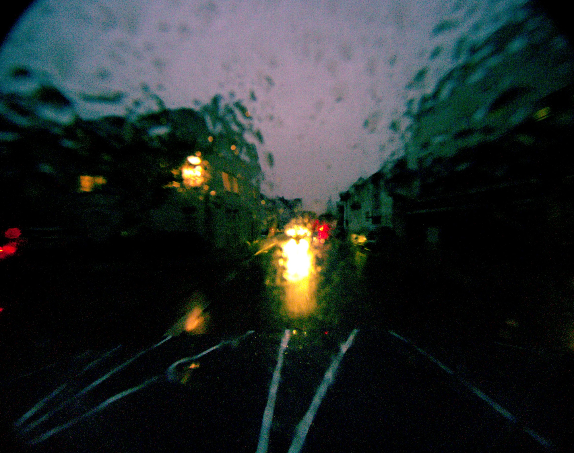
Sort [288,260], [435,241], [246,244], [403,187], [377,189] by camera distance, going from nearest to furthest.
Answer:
1. [288,260]
2. [435,241]
3. [403,187]
4. [246,244]
5. [377,189]

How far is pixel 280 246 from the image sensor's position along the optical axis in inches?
675

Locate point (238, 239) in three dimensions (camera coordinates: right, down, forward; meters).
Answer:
(-3.90, 0.83, 15.82)

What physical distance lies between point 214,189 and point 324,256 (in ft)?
24.9

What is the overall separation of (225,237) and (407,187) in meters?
12.7

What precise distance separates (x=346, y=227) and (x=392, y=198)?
72.6ft

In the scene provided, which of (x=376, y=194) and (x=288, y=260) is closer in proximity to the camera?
(x=288, y=260)

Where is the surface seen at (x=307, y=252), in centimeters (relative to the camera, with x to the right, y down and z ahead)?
(122, 145, 1237)

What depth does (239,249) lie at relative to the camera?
14.3m

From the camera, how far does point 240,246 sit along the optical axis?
628 inches

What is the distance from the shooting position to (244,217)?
16.7 m

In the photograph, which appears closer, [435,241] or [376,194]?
[435,241]

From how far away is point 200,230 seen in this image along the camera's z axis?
40.8 feet

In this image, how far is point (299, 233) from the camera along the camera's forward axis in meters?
29.0

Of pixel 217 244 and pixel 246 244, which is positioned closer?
pixel 217 244

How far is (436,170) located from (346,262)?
720cm

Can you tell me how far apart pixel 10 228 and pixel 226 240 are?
11.1 metres

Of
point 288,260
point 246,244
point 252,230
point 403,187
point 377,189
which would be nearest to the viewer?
point 288,260

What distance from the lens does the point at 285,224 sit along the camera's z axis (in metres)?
76.3

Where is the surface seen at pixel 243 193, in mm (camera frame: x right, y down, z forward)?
(-3654, -2854, 16449)

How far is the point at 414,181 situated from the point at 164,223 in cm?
1616

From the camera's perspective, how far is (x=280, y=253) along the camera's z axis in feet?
43.0

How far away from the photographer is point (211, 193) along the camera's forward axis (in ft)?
39.5
